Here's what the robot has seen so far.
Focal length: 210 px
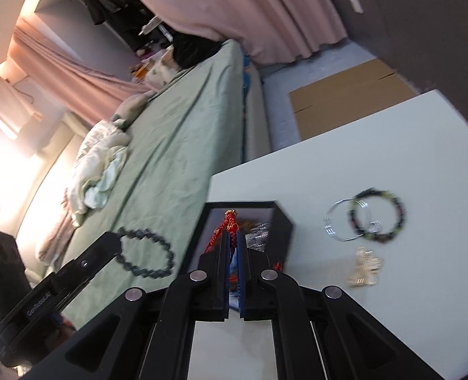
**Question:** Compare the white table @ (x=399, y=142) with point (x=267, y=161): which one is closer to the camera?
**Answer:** white table @ (x=399, y=142)

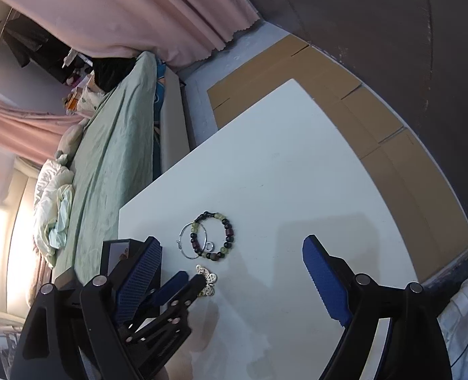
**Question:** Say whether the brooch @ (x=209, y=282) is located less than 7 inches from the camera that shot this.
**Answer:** No.

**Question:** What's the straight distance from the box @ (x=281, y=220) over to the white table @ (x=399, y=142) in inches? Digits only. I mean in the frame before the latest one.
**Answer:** 7.5

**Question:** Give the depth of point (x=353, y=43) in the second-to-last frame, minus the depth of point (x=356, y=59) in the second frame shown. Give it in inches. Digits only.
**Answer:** 20.8

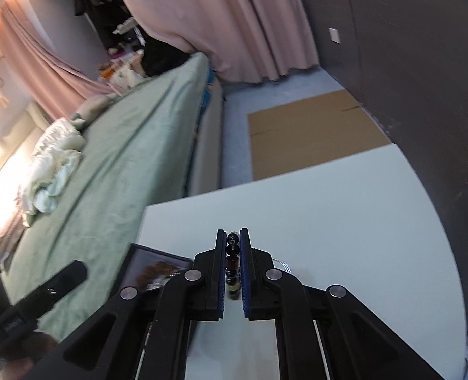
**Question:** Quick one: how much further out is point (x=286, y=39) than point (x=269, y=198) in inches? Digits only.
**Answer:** 34.8

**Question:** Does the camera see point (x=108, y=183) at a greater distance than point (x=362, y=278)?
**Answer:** Yes.

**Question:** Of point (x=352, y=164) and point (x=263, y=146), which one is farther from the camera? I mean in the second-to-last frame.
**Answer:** point (x=263, y=146)

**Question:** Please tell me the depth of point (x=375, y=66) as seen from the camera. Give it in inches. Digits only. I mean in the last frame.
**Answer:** 24.7

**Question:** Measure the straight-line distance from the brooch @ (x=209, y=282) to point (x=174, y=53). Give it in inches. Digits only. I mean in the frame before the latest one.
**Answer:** 65.1

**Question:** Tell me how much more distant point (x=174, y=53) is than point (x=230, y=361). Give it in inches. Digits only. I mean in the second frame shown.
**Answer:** 44.7

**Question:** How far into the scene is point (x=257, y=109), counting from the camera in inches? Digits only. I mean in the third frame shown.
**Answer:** 51.9

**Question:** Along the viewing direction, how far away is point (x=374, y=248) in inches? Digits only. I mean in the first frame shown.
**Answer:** 6.8

